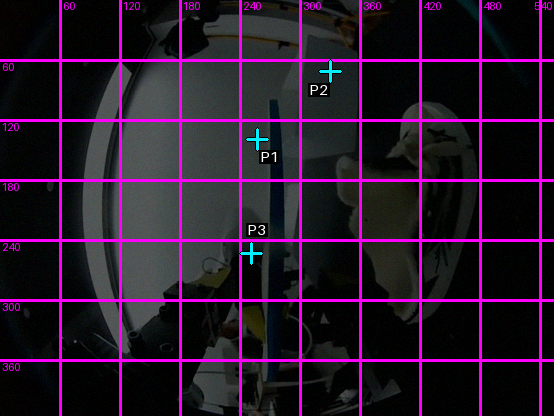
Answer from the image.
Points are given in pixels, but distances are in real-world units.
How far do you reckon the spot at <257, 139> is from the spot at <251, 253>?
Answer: 1.453 m
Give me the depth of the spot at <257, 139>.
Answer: 1.541 m
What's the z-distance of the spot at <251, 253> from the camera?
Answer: 0.245 m
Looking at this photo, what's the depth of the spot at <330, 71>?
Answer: 0.319 m
